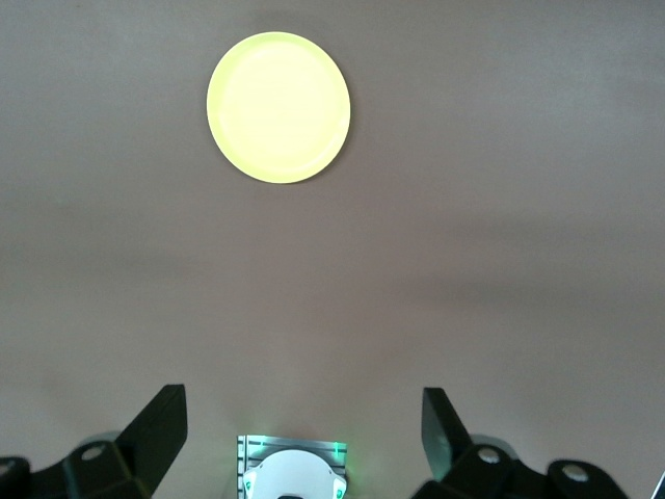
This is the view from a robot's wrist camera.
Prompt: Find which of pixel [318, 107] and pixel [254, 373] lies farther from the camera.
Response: Pixel [254, 373].

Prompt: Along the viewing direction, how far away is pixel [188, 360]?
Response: ~65.8 cm.

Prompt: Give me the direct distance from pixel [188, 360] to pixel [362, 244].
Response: ~34.5 cm.

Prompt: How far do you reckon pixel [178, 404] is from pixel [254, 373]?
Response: ~54.7 cm.

